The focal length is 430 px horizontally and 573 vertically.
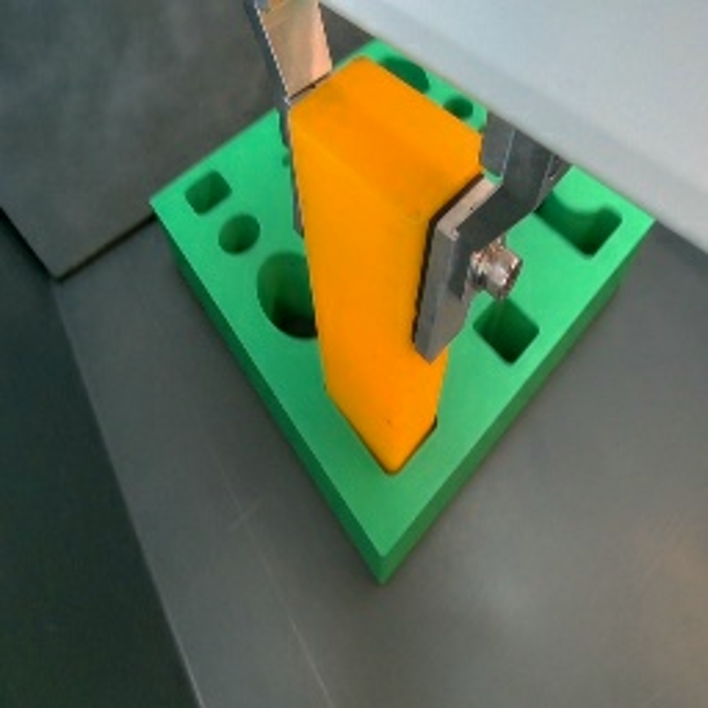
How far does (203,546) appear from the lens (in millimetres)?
241

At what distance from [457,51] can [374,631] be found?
20.4 cm

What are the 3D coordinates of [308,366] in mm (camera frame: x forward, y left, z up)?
(226, 19, -4)

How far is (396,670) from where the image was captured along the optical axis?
0.692 feet

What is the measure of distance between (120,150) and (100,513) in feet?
0.705

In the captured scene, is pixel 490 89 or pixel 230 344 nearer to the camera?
pixel 490 89

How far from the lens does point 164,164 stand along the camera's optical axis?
0.350m

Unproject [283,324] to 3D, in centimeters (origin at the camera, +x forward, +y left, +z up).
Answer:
(29.4, 4.2, 1.6)

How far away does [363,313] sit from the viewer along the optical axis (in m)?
0.147

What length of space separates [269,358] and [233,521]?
0.248ft

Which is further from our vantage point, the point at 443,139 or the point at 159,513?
the point at 159,513

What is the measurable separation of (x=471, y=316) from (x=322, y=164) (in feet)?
0.451

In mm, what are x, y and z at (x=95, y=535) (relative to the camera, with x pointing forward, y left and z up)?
(219, 127, -68)

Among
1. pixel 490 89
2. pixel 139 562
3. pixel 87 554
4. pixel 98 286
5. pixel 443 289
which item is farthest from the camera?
pixel 98 286

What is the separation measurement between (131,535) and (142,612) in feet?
0.127

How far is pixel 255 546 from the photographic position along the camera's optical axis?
23.9 cm

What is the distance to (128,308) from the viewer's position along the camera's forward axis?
0.315 meters

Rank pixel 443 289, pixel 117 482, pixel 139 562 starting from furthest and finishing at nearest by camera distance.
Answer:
pixel 117 482 > pixel 139 562 > pixel 443 289

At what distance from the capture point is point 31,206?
31.2 cm

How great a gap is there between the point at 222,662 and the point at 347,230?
17.9cm

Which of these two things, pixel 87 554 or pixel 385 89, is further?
pixel 87 554

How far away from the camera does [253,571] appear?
23.4cm

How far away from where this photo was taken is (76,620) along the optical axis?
0.588ft
